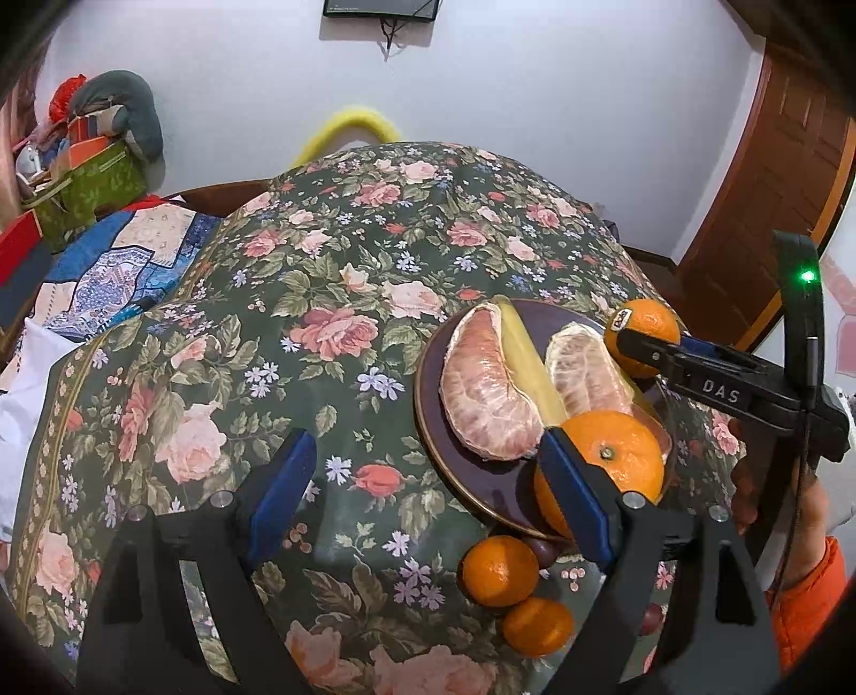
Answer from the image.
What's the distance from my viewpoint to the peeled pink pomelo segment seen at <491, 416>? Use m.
It's about 0.166 m away.

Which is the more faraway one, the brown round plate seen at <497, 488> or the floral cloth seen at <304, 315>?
My answer is the floral cloth.

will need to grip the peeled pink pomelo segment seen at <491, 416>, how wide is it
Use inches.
It's about 1.6 in across.

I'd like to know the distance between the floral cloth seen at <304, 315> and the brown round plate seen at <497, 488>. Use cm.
My estimate is 17.6 cm.

